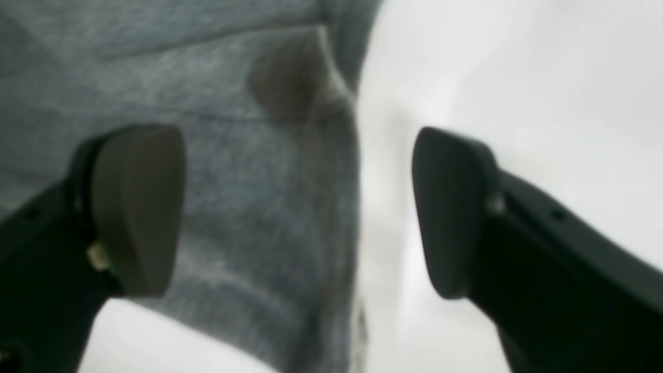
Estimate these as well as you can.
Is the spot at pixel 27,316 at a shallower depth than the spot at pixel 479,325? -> yes
